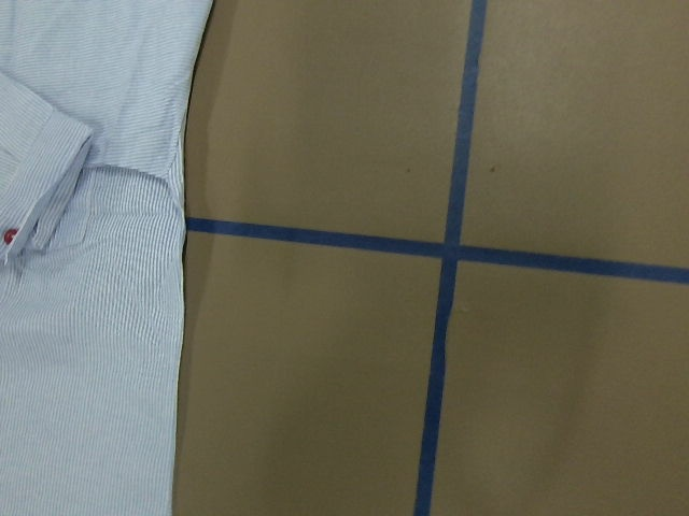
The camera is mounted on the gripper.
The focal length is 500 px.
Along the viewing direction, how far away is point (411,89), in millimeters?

338 mm.

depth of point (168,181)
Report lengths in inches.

13.7 in.

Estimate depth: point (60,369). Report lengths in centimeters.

35.0 cm.

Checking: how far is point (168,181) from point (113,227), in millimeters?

53 mm.

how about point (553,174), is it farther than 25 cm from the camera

Yes.

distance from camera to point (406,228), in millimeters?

329 mm.

